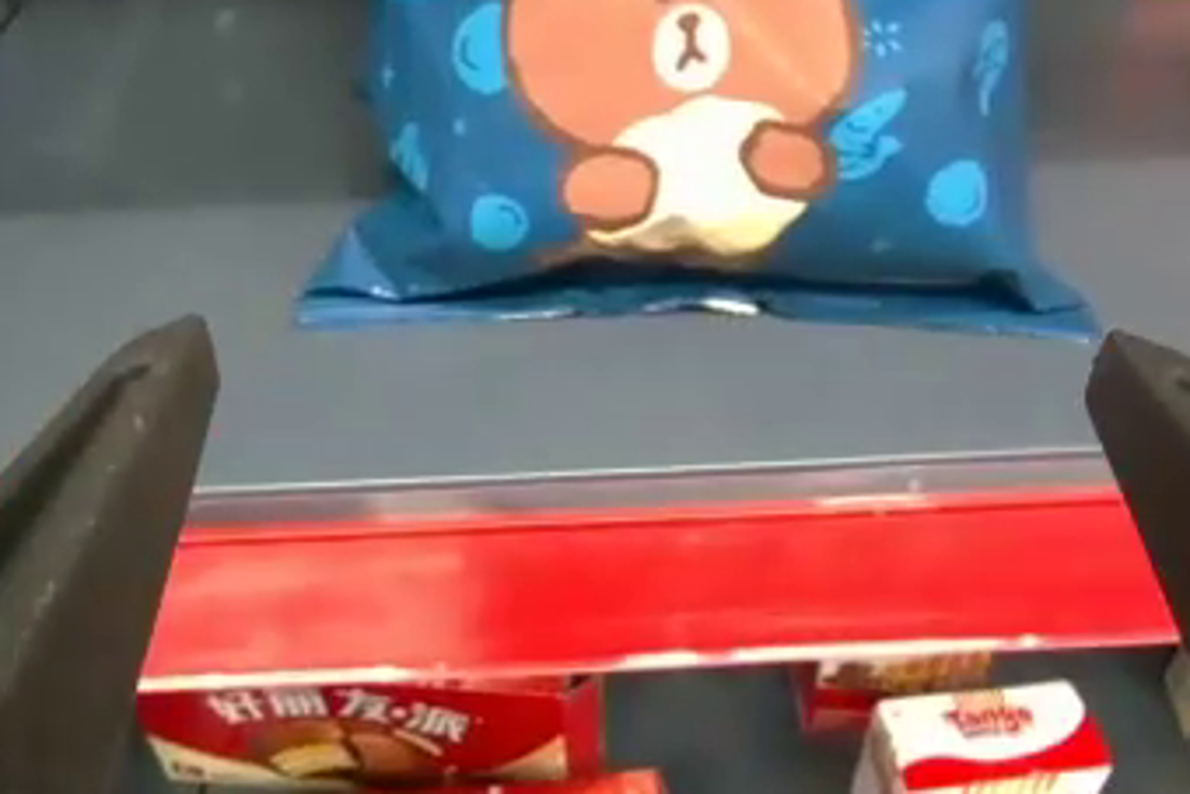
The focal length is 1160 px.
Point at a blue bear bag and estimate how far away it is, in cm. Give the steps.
Position in the image: (698, 78)
Endpoints: (376, 41), (1023, 50)
Apparent span = sqrt((1023 - 376)^2 + (50 - 41)^2) = 647 px
Physical span ≈ 15.5 cm
Distance from the camera = focal length * physical span / apparent span = 1160 * 15.5 / 647 = 27.8 cm
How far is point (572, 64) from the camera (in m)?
0.258
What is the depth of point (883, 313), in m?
0.297
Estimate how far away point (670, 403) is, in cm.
27.6
